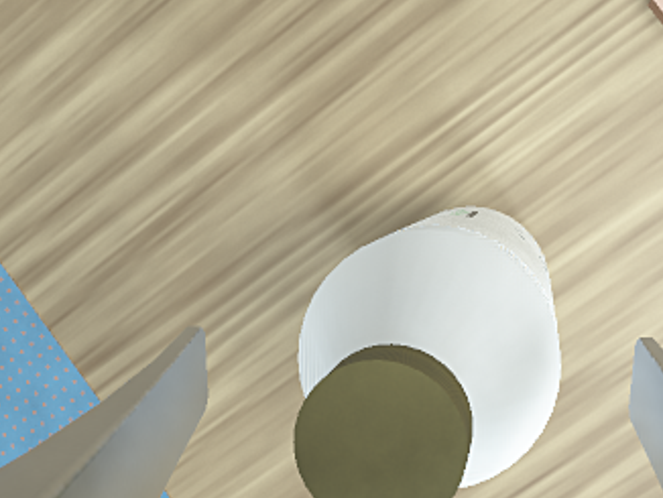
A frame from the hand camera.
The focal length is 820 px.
Tell me the distance between the camera and the surface at (x=596, y=417). Use centimetres. Round it. approximately 33 cm
Tell me the distance between the camera and the surface at (x=184, y=5). Use centimetres. Round it. approximately 36 cm
Tell me the distance between the camera and the bottle at (x=401, y=399). Use centimetres. Round it. approximately 14 cm
Tell me the distance between the camera and the surface at (x=218, y=57). Use centimetres. Round it. approximately 35 cm
Tell me the distance between the camera and the surface at (x=348, y=202). Use centimetres. Round it. approximately 35 cm
Tell me the distance between the camera and the surface at (x=228, y=57). Use centimetres. Round it. approximately 35 cm
Which would the camera see as farther away: the surface at (x=562, y=277) or the surface at (x=131, y=358)? the surface at (x=131, y=358)
What's the distance between the surface at (x=348, y=202) and the bottle at (x=401, y=399)? Use centimetres. Round it. approximately 21 cm
